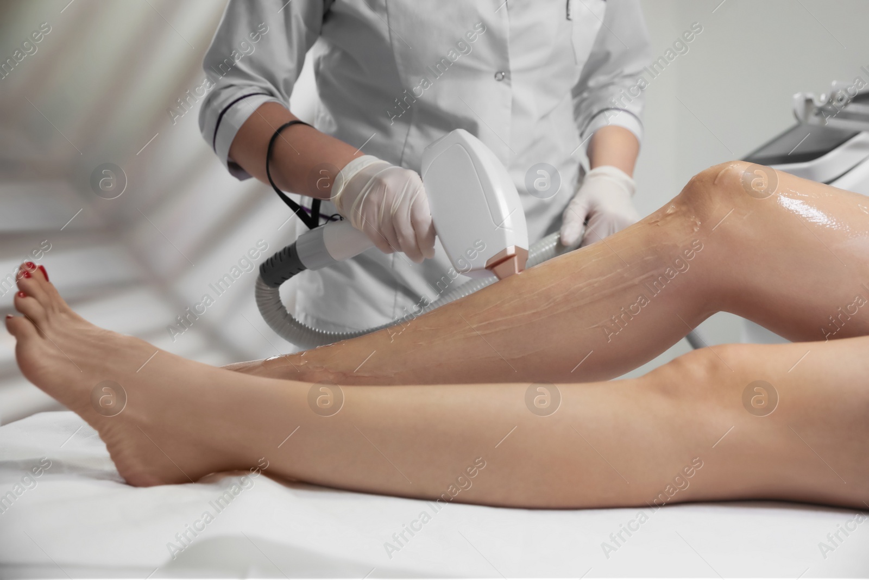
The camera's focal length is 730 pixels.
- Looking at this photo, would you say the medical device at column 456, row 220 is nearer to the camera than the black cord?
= yes
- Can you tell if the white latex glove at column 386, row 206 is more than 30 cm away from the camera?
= yes
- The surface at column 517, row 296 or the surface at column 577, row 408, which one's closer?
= surface at column 577, row 408
